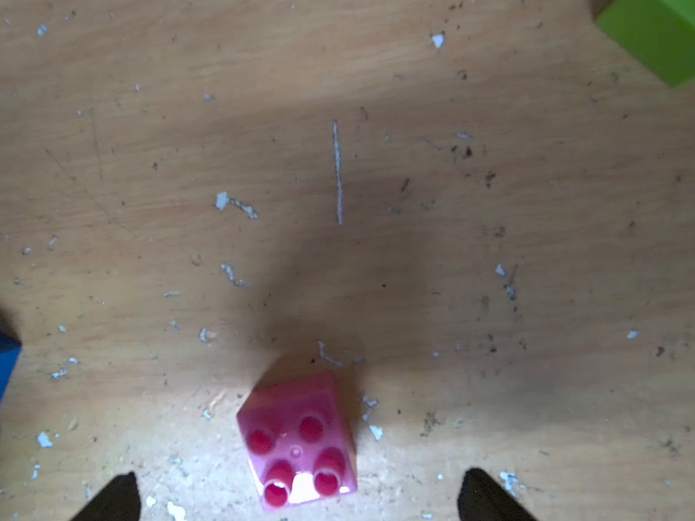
* **distance from camera to the point at column 391, row 376:** 134 mm.
* **distance from camera to the point at column 540, row 116:** 133 mm.
* **distance from camera to the point at column 619, row 88:** 134 mm.
* **distance from camera to the point at column 195, row 120:** 131 mm.
* **distance from camera to the point at column 267, row 31:** 131 mm.
* **distance from camera to the point at column 186, row 194:** 131 mm.
